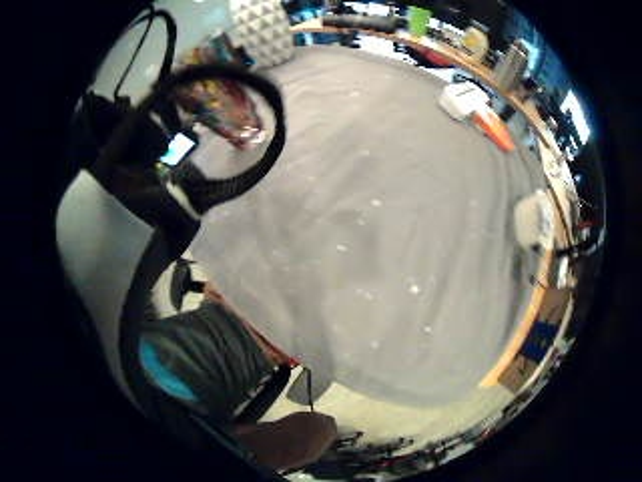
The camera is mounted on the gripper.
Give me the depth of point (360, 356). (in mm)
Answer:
It's roughly 183 mm from the lens.
